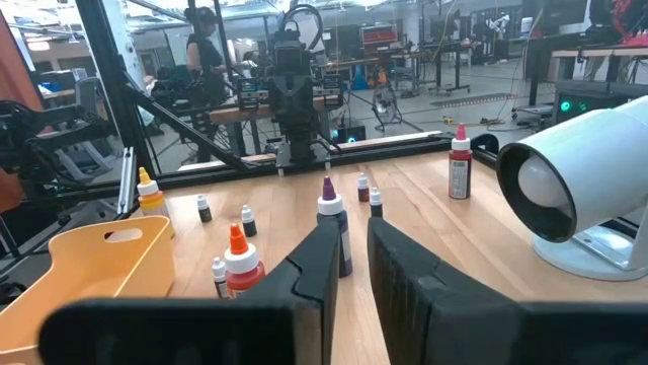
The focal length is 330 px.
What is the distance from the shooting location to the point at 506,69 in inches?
169.18

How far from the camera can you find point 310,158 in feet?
2.503

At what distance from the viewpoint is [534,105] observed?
13.104ft

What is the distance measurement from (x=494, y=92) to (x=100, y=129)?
4681 millimetres

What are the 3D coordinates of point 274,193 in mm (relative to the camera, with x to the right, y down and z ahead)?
(-96, 22, 657)

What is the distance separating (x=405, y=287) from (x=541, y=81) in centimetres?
492.3

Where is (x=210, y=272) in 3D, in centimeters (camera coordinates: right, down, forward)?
(-14.6, 11.6, 42.3)

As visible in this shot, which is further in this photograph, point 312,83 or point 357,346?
point 312,83

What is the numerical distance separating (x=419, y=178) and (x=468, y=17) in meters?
4.372

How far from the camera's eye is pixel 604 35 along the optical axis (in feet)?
11.014

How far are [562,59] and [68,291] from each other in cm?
456.3

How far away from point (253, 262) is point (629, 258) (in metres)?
0.362

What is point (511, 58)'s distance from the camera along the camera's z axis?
4273 millimetres

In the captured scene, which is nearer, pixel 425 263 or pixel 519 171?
pixel 425 263

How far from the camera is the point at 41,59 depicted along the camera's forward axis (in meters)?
2.878

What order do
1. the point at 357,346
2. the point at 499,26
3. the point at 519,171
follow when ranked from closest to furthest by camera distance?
the point at 357,346 → the point at 519,171 → the point at 499,26

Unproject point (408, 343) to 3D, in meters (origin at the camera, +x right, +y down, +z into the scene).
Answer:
(0.019, 0.035, 0.071)

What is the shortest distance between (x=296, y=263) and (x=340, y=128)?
2.973 m

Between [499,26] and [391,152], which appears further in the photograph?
[499,26]

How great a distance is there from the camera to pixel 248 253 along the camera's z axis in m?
0.278

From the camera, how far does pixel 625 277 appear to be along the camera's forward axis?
12.72 inches

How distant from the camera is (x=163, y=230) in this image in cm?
36.8

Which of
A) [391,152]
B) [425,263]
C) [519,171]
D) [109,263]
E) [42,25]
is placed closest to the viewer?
[425,263]
